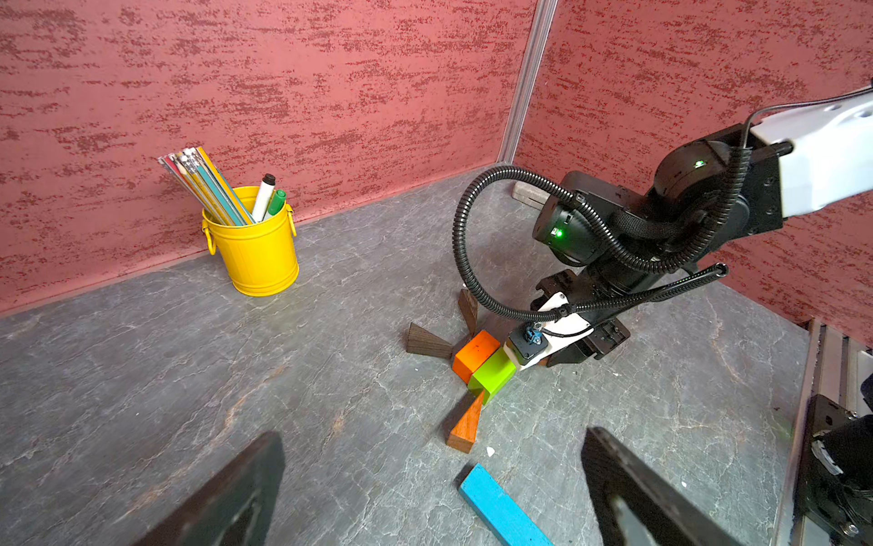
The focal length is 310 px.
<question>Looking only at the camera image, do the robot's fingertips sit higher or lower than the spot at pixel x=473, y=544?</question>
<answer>Higher</answer>
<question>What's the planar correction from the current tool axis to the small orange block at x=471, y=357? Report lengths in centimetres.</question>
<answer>right 4.8, then down 17.5</answer>
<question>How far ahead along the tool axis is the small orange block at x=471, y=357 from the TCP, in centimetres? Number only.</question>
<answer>23.4</answer>
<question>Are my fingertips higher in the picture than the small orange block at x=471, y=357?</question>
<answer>Nope</answer>
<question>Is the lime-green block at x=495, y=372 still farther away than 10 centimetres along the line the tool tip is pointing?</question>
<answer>Yep</answer>
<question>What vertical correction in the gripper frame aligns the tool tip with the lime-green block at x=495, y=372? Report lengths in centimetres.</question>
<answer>down 18.3</answer>
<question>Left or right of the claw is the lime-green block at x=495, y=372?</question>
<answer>right</answer>
